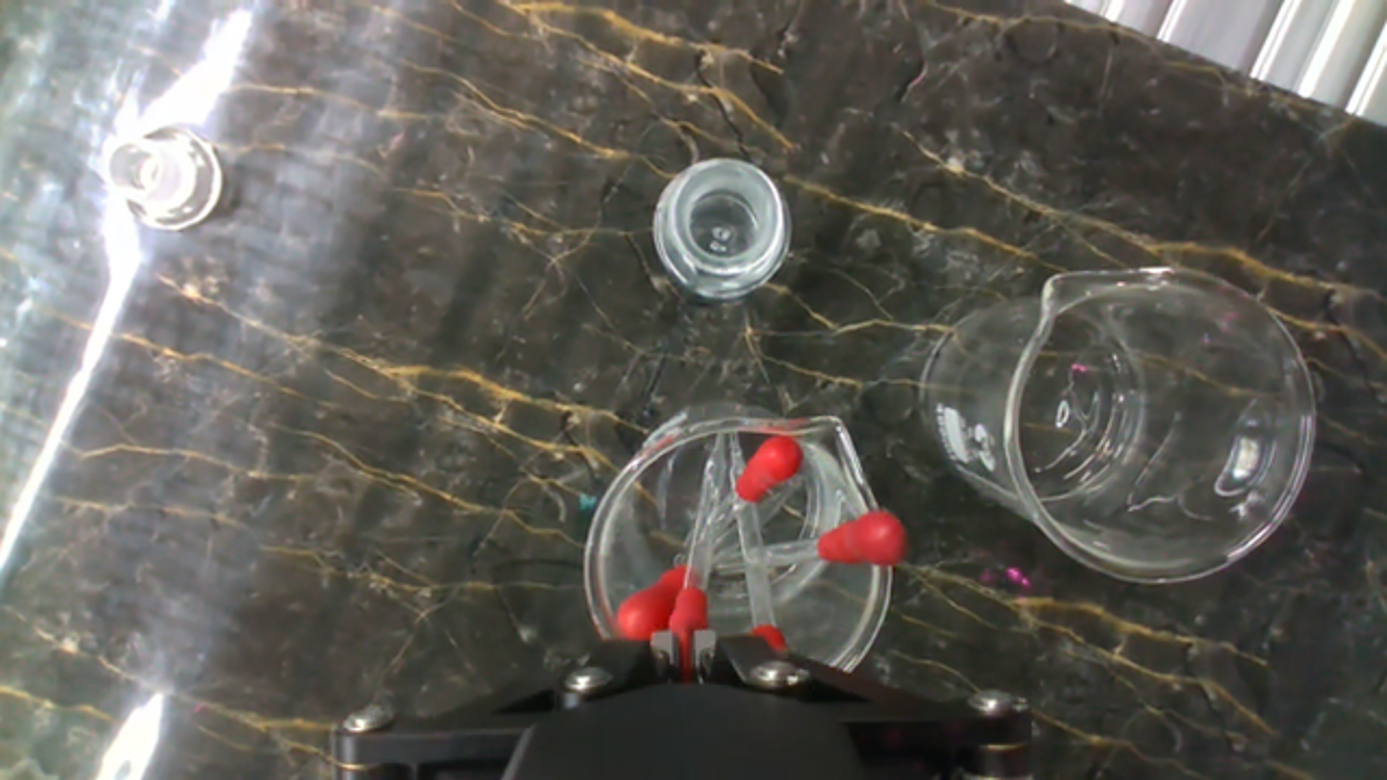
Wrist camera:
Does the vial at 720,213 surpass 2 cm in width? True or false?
true
